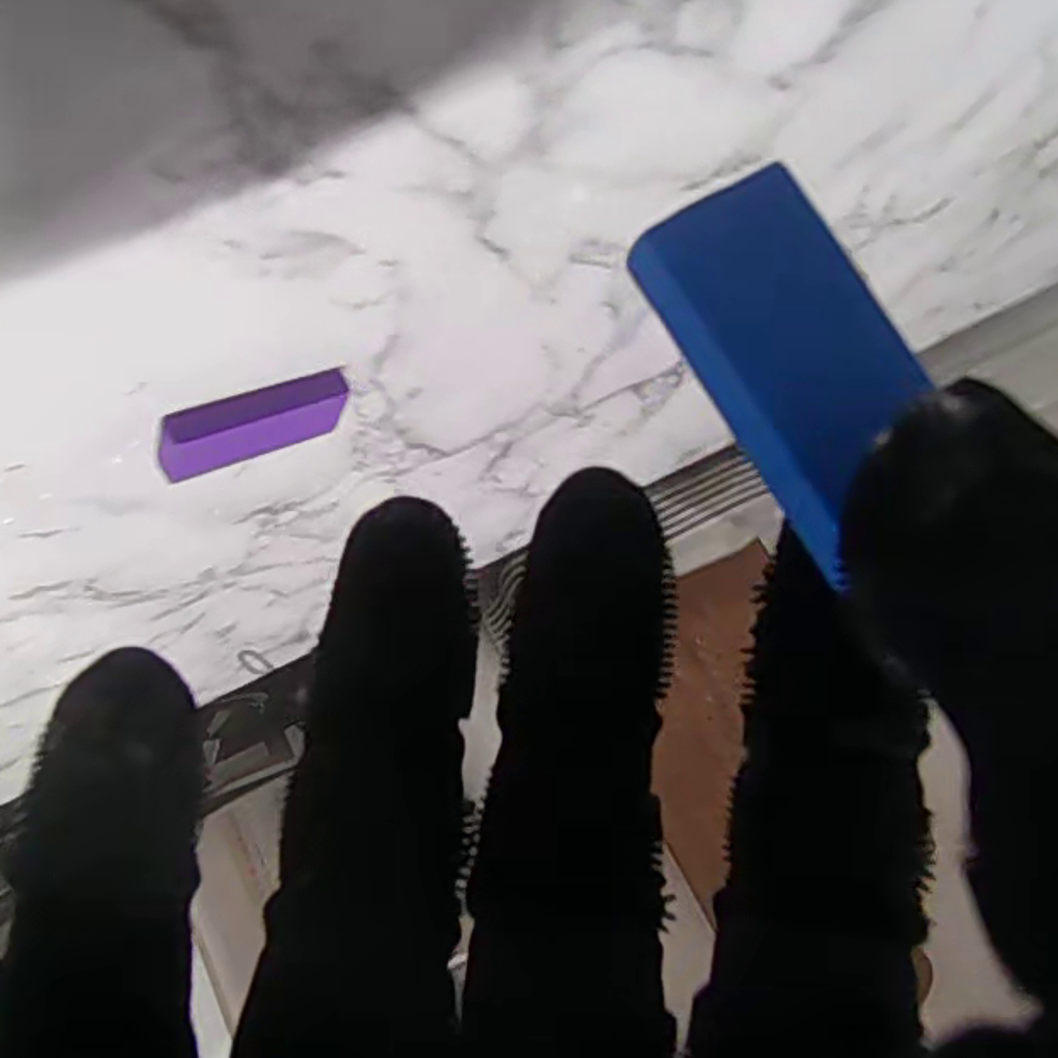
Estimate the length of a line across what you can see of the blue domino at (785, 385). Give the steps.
Physical span ≈ 1.9 cm
Opposite edges: (727, 424), (889, 318)
Span in pixels = √((889 − 727)² + (424 − 318)²) = 194 px
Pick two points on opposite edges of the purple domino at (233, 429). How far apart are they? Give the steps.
Physical span ≈ 4.5 cm
Opposite edges: (157, 453), (348, 394)
Span in pixels = √((348 − 157)² + (453 − 394)²) = 200 px
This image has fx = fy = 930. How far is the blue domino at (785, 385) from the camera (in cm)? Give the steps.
Distance = focal length × physical span ÷ span in pixels = 930 × 1.9 ÷ 194 = 9.1 cm
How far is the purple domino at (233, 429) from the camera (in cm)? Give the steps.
Distance = focal length × physical span ÷ span in pixels = 930 × 4.5 ÷ 200 = 20.9 cm
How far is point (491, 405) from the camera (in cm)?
30.1
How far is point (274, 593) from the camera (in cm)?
38.7
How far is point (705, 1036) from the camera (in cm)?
10.2
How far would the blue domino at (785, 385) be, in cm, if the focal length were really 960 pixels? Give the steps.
Distance = focal length × physical span ÷ span in pixels = 960 × 1.9 ÷ 194 = 9.4 cm
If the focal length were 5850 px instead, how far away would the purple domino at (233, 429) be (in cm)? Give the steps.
Distance = focal length × physical span ÷ span in pixels = 5850 × 4.5 ÷ 200 = 131.6 cm
